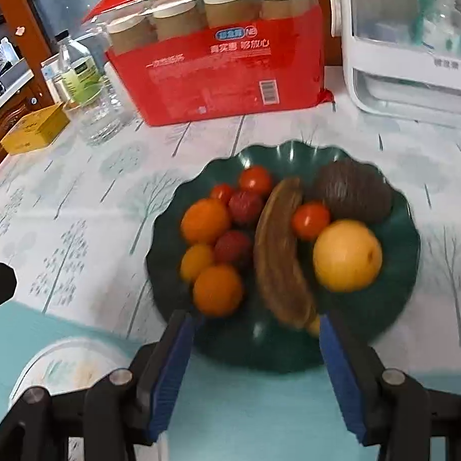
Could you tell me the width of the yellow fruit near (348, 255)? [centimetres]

I'd put it at 5.2 centimeters.

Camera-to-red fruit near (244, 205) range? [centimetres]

28.1 centimeters.

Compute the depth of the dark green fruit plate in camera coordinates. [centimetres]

22.4 centimeters or so.

